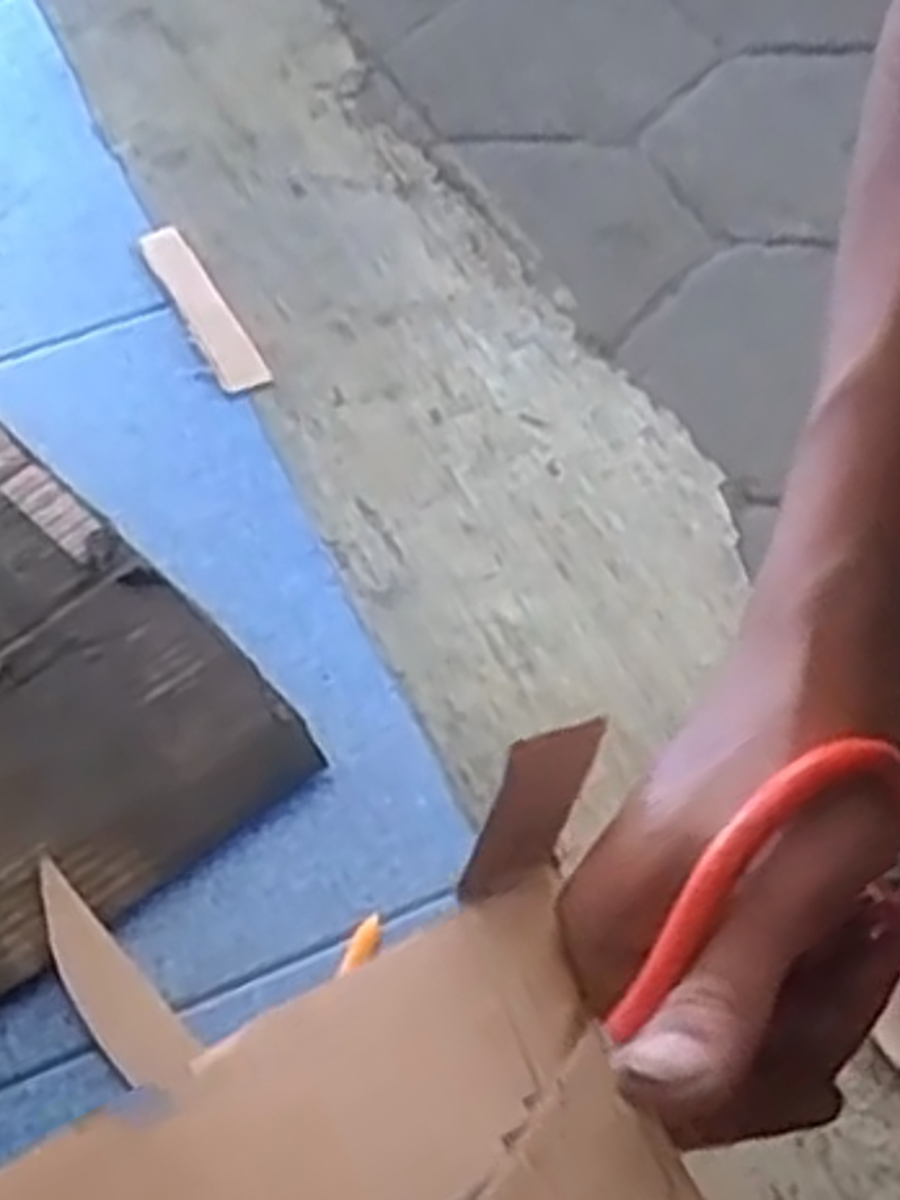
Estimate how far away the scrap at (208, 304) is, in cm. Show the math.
Edge pixels: (155, 229), (252, 391)
Actual size ≈ 10.0 cm
Apparent size = √((252 − 155)² + (391 − 229)²) = 189 px
Focal length ≈ 1530 px
Distance from the camera = focal length × actual size ÷ apparent size = 1530 × 10.0 ÷ 189 = 81.0 cm
